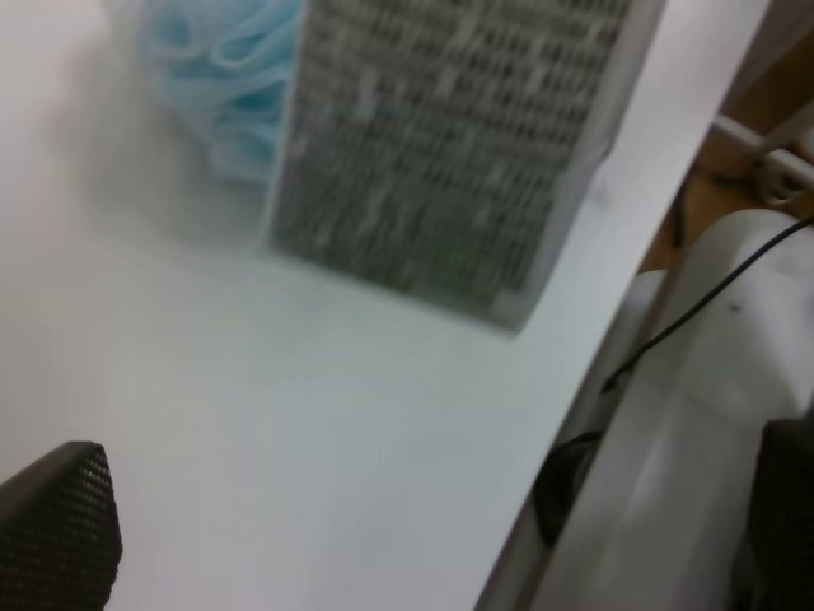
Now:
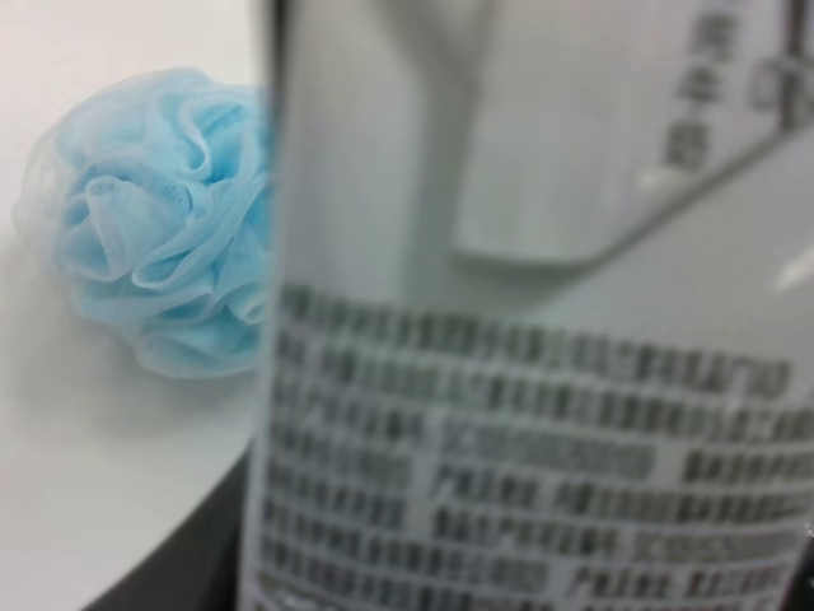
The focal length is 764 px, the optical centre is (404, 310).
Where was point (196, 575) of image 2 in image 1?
on the gripper
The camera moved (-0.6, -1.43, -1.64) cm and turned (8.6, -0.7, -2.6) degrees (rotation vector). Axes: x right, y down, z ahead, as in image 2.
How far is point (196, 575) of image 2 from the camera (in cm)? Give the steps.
In image 1: it moves with the camera, so can't triangulate
Estimated depth ≈ 8.0 cm
